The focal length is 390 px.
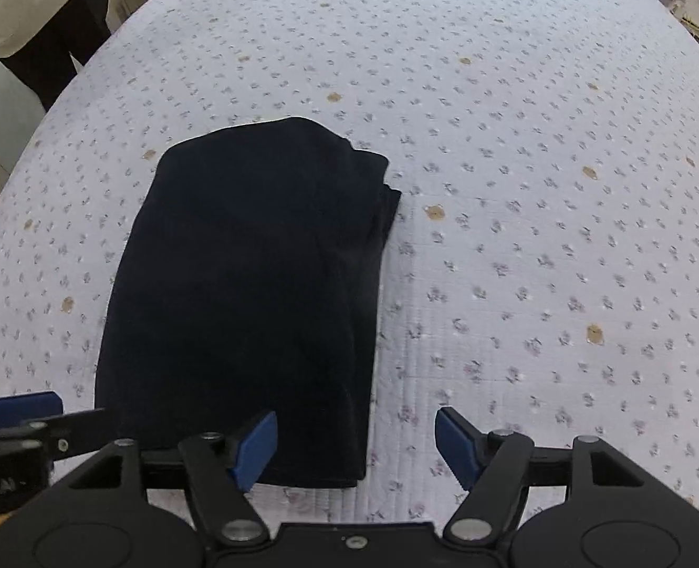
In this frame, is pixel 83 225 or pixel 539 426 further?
pixel 83 225

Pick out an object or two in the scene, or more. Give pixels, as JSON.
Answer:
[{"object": "standing person", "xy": [39, 23]}]

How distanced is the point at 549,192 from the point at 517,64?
0.295m

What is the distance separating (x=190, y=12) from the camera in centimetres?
70.4

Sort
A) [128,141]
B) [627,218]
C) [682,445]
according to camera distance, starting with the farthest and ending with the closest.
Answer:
[128,141] → [627,218] → [682,445]

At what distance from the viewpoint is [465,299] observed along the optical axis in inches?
14.51

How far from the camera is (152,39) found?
66.3 centimetres

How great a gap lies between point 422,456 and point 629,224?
15.44 inches

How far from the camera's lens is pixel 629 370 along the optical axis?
330mm

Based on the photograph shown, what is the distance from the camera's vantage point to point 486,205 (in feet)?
1.373

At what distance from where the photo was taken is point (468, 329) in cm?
35.4

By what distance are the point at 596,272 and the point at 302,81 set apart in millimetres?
478

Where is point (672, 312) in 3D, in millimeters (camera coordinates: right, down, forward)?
(395, 24, 355)

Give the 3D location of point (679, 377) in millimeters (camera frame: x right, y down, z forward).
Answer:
(383, 97, 321)

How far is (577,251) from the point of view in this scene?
0.391 m

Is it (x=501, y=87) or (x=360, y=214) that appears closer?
(x=360, y=214)

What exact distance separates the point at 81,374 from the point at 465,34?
0.788m

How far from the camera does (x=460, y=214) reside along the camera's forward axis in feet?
1.353
